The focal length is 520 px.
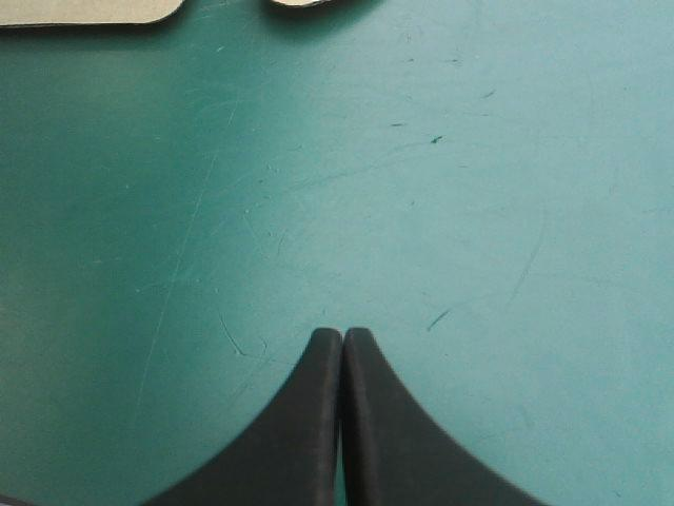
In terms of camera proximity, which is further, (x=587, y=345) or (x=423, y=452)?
(x=587, y=345)

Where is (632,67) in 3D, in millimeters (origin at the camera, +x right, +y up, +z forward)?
(134, 73, 238)

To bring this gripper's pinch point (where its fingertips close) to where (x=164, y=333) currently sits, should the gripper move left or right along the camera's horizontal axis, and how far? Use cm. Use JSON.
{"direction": "left", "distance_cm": 6.8}

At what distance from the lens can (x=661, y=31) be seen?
0.800ft

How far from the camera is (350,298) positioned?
0.207m

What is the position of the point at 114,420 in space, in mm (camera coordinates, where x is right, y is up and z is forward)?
(-82, -71, 195)

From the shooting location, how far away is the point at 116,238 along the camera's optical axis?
217 mm

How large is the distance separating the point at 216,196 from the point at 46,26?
0.400ft

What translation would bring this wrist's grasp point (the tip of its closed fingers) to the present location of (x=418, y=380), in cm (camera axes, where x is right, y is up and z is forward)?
(3.0, -2.5, 7.5)

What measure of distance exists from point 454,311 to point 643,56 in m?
0.150

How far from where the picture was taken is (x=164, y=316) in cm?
20.6

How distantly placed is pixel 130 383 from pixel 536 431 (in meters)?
0.152

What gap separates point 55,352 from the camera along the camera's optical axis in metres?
0.203

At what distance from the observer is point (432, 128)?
0.230 m

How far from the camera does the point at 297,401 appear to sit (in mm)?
86

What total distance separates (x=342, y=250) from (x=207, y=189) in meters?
0.064

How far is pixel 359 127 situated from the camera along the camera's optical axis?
230mm

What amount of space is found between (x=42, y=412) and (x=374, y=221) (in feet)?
0.479

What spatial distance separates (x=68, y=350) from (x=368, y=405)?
6.35 inches

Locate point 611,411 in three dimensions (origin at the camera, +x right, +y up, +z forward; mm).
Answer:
(101, -67, 192)

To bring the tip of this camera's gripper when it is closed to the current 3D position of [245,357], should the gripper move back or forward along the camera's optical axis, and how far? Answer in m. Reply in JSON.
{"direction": "forward", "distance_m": 0.078}

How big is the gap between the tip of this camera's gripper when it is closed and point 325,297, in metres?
0.085

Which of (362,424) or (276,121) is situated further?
(276,121)

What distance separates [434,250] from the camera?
21.3 centimetres
